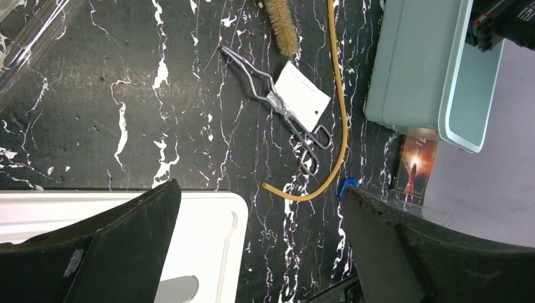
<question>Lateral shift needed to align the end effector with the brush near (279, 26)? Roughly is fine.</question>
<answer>For the brush near (279, 26): 23 mm right.</answer>
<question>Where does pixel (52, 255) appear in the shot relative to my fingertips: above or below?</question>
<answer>Pixel (52, 255) appears below the fingertips in the shot.</answer>
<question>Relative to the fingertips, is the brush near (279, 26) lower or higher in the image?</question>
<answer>The brush near (279, 26) is higher in the image.</answer>
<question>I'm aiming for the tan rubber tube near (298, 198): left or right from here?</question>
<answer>It's right for the tan rubber tube near (298, 198).</answer>
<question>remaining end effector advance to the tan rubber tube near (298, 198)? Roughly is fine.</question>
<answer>That'd be 132 mm.</answer>
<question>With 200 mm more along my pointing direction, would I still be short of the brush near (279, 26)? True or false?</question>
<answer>true</answer>
